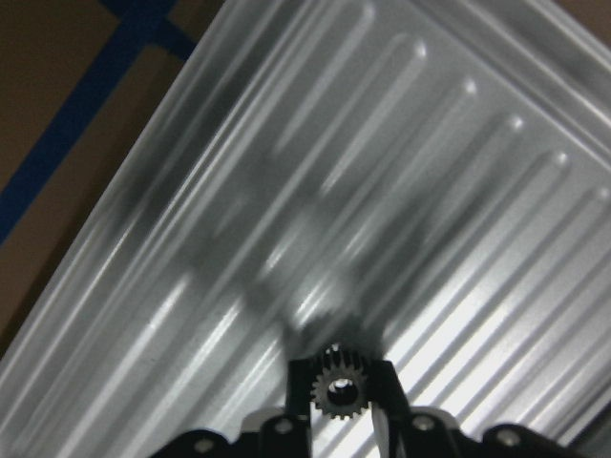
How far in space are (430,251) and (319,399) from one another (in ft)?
0.197

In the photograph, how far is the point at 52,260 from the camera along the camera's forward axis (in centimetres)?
15.3

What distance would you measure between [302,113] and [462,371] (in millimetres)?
106

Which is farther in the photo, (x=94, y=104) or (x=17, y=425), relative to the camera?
(x=17, y=425)

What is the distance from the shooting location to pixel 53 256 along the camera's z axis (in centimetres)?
15.2

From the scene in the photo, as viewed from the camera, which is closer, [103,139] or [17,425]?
[103,139]

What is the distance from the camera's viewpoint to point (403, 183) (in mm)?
145

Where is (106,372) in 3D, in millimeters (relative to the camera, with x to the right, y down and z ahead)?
(-72, 52, 160)

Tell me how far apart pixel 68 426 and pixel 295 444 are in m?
0.107

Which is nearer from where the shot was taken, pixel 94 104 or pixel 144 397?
pixel 94 104

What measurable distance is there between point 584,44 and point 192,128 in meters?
0.120

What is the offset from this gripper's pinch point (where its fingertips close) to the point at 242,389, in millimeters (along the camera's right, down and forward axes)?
(-35, 1, 1)

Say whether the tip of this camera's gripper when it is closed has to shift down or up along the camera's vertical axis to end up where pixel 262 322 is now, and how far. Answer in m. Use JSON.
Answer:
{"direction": "up", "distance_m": 0.025}

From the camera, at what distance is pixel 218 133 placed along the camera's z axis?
0.464 feet

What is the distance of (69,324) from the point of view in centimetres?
15.6

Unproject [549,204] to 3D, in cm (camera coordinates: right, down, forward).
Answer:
(8.0, -0.8, 14.6)

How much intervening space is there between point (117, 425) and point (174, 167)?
3.89 inches

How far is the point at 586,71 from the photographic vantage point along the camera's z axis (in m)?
0.133

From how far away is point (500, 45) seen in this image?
134 mm

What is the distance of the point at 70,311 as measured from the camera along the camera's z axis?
0.154 metres

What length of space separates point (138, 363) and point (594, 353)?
162mm

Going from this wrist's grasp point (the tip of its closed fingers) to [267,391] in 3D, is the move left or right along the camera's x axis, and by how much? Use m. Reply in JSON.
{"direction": "left", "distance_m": 0.026}

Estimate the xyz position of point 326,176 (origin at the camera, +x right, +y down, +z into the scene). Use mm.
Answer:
(6, -17, 145)

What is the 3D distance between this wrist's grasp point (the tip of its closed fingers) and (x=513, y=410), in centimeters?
6.4

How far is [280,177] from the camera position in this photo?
14.5cm
